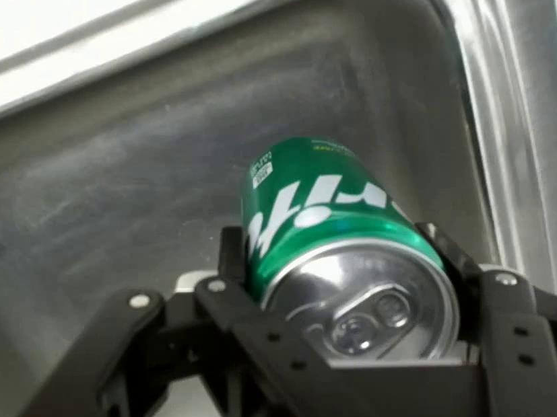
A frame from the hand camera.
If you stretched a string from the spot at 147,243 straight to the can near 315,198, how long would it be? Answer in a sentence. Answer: Taking depth into account, the spot at 147,243 and the can near 315,198 are 281 millimetres apart.
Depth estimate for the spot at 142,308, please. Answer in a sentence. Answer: The distance between the lens and the spot at 142,308 is 112 millimetres.
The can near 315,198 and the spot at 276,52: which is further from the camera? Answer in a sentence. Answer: Comparing the can near 315,198 with the spot at 276,52, the object at greater depth is the spot at 276,52.
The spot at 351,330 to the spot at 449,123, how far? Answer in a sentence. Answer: Taking depth into account, the spot at 351,330 and the spot at 449,123 are 191 millimetres apart.
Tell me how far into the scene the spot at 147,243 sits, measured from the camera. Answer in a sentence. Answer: The distance from the camera to the spot at 147,243 is 402 millimetres.
